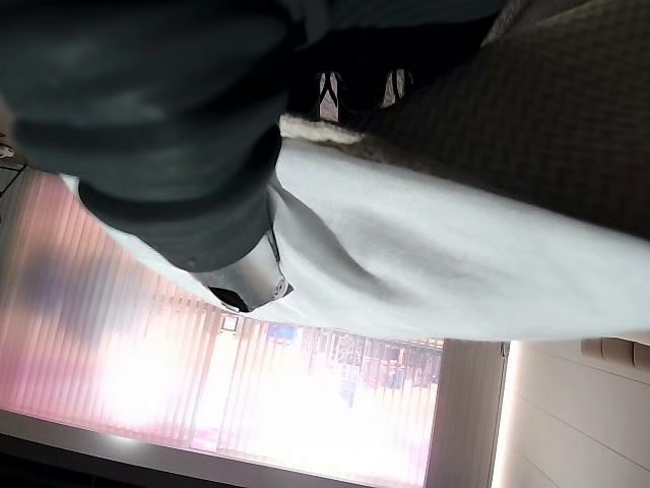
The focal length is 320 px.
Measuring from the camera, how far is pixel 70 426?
5.852 ft

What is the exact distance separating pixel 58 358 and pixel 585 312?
2354 millimetres

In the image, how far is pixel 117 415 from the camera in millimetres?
1776

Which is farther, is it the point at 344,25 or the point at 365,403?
the point at 365,403

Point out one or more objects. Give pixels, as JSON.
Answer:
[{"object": "white cloth", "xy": [427, 254]}]

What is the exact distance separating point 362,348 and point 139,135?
180.5cm

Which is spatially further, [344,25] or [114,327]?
[114,327]

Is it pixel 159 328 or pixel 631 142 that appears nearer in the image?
pixel 631 142

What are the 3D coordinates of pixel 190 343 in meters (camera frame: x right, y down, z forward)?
(-0.669, 0.469, 1.793)

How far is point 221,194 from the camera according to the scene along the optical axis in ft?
0.302

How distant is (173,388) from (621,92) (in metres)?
2.026

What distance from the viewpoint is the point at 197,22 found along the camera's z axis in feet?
0.198

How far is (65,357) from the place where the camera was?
1.816 m

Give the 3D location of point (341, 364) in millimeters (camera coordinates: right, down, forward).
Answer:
(174, 579, 1761)

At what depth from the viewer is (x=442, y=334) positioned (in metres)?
0.122

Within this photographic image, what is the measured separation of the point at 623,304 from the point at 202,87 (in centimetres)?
12.6

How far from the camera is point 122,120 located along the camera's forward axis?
2.71 inches

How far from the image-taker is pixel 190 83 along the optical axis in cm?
6.7
